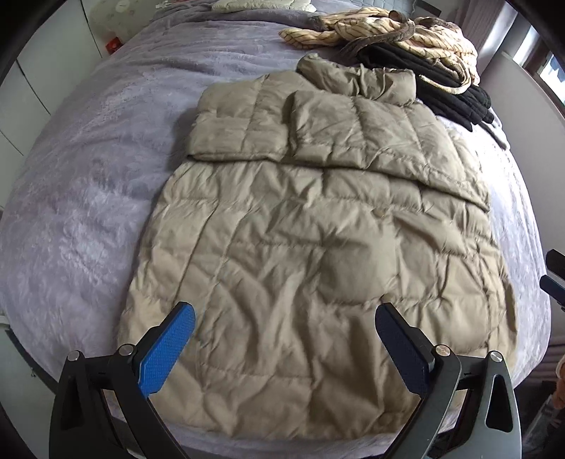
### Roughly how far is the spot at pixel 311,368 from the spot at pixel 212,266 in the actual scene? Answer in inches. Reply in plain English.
The distance from the spot at pixel 311,368 to the spot at pixel 212,266 is 5.7 inches.

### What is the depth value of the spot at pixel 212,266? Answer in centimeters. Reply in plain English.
The depth of the spot at pixel 212,266 is 22.1 centimeters.

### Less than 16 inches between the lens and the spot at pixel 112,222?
yes

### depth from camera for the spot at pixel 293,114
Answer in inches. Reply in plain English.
The camera is separated from the spot at pixel 293,114 by 10.8 inches.

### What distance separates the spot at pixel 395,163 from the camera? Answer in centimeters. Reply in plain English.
The camera sees the spot at pixel 395,163 at a depth of 25.9 centimeters.

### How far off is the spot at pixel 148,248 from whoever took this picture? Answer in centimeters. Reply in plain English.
From where the picture was taken, the spot at pixel 148,248 is about 22.3 centimeters away.

